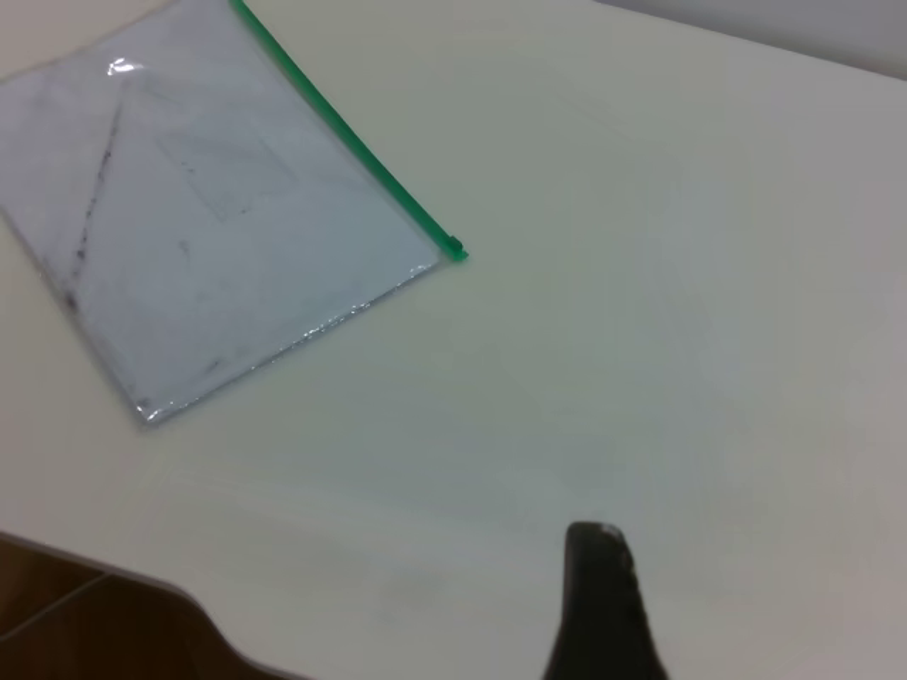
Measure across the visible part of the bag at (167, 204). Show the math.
Actual size ≈ 23.3 cm
Edge pixels: (43, 273), (335, 113)
Size in the image = √((335 − 43)² + (273 − 113)²) = 333 px
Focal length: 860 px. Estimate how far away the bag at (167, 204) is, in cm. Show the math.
Distance = focal length × actual size ÷ size in the image = 860 × 23.3 ÷ 333 = 60.2 cm
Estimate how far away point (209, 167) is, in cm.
60.5
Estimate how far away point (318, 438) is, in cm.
50.5
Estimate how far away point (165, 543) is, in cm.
46.5
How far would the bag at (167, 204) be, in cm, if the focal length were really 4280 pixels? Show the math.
Distance = focal length × actual size ÷ size in the image = 4280 × 23.3 ÷ 333 = 299.5 cm
